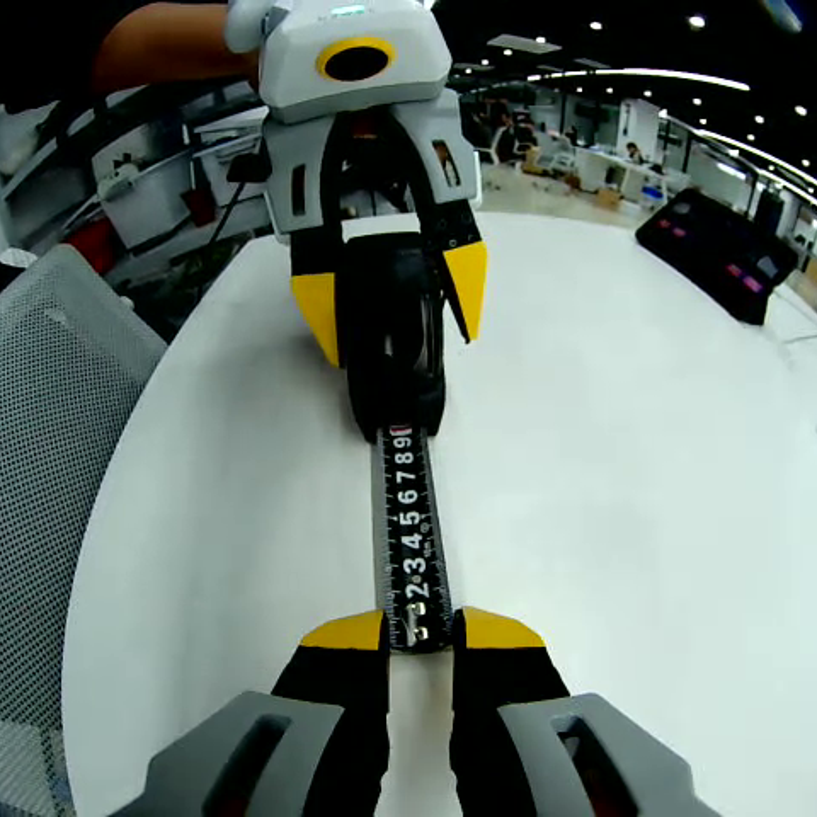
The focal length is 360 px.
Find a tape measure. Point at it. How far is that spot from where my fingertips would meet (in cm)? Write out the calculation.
Where the fingertips would meet: pixel (433, 597), depth ~ 12.5 cm
Tape measure: pixel (416, 603), depth ~ 11.9 cm
Forward = object depth - fingertip depth = 11.9 - 12.5 = -0.6 cm
Right of the fingertips ~ -0.6 cm
Down from the fingertips ~ -0.1 cm
Total distance = sqrt(forward**2 + right**2 + down**2) = sqrt((-0.6)**2 + (-0.6)**2 + (-0.1)**2) = 0.9 cm
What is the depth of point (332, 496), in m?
0.164
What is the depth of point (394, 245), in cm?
14.7
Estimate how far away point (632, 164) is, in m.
2.554
